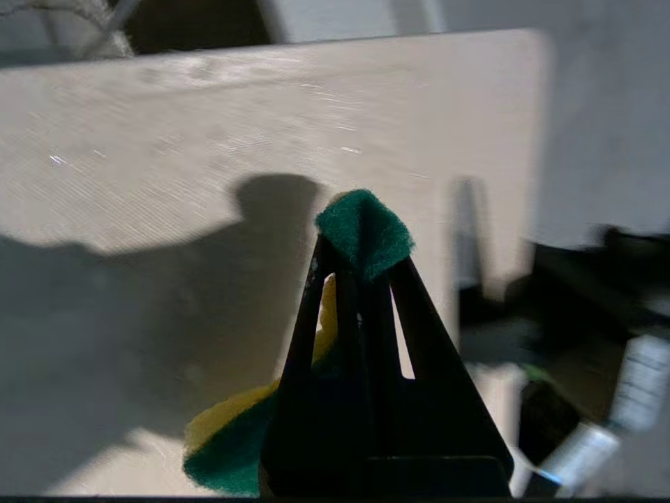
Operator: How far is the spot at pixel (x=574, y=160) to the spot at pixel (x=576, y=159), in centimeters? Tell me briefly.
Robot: It's about 0.2 cm.
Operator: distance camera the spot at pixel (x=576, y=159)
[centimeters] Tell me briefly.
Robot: The camera is 48.2 cm from the spot at pixel (x=576, y=159).
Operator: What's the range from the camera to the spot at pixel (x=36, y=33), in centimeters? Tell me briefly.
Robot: Estimated at 44.4 cm.
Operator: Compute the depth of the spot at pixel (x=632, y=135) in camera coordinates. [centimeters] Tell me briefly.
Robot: Roughly 44.4 cm from the viewpoint.
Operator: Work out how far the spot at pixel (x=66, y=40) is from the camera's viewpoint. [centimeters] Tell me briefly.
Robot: Around 46.0 cm.
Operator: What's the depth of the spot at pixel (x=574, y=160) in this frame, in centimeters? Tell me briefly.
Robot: That's 48.4 cm.
